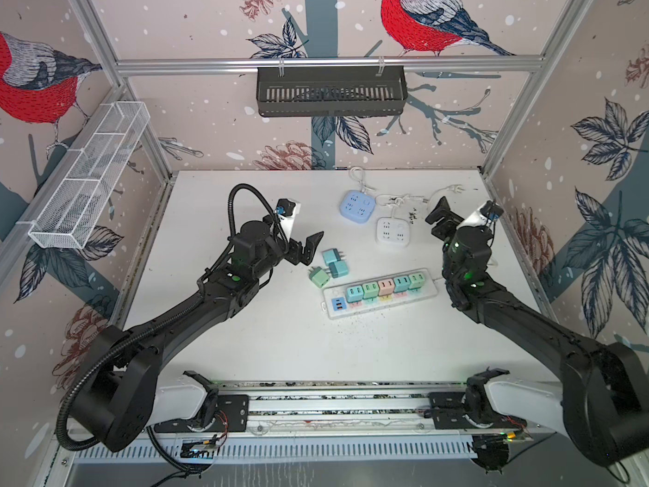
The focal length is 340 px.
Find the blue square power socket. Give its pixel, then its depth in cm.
(355, 205), 108.9 cm
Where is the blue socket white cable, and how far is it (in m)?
(363, 186), 1.165 m
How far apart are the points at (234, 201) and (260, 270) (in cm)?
15.7
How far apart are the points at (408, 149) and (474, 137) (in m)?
0.222
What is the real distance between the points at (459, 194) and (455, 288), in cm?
58.5
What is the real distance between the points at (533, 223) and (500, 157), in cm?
28.9
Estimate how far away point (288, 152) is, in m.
1.221
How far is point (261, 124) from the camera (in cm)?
113.0
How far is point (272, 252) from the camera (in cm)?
70.3
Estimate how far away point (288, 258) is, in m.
0.754
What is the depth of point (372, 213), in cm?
109.0
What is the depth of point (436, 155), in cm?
123.1
